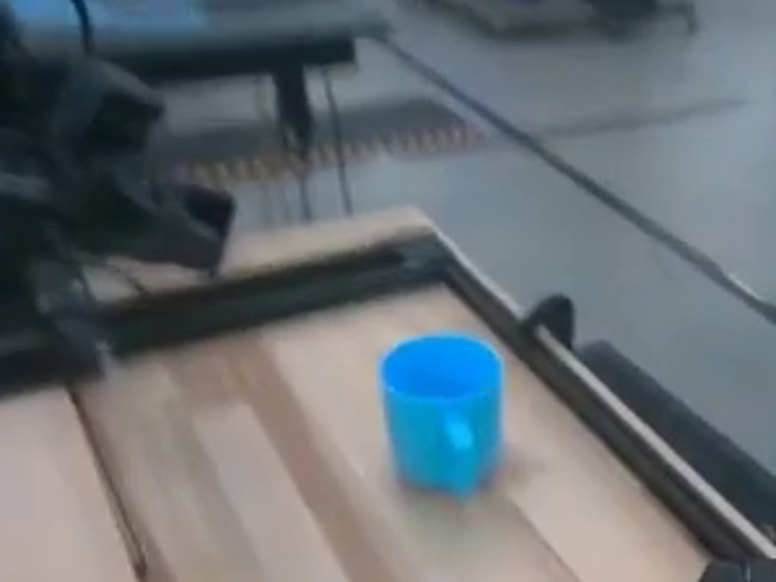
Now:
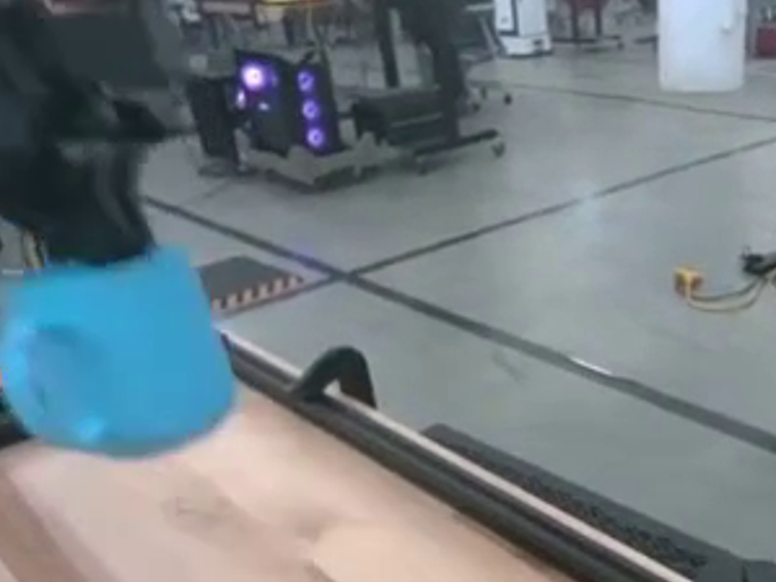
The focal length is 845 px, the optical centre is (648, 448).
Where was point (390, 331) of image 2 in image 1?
[558, 207]
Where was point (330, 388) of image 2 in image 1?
[541, 330]
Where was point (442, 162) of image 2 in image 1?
[634, 30]
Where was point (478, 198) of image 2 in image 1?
[663, 78]
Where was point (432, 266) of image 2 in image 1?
[604, 143]
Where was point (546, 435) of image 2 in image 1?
[684, 346]
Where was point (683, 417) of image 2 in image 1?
out of view
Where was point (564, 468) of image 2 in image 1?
[695, 384]
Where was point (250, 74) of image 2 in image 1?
out of view
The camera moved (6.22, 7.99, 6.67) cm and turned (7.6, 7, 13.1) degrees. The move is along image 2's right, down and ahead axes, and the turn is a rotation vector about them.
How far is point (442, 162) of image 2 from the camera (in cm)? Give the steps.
In image 1: (634, 30)
Lens distortion: small
Corrected for the turn = (634, 30) rotated by (-7.6, -7, -13.1) degrees = (455, 180)
Parallax in y = 180 - 162 = 18 px
Pixels from centre = 180 - 448 = -268 px
Depth = (focal length × move down - pixels from centre × move ahead) / parallax = (845 × 7.99 - (-268) × 6.67) / 18 = (6751.55 - (-1787.56)) / 18 = 8539.11 / 18 = 474.4 cm
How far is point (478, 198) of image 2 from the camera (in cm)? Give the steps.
In image 1: (663, 78)
Lens distortion: small
Corrected for the turn = (663, 78) rotated by (-7.6, -7, -13.1) degrees = (493, 218)
Parallax in y = 218 - 198 = 20 px
Pixels from centre = 218 - 448 = -230 px
Depth = (focal length × move down - pixels from centre × move ahead) / parallax = (845 × 7.99 - (-230) × 6.67) / 20 = (6751.55 - (-1534.1)) / 20 = 8285.65 / 20 = 414.3 cm
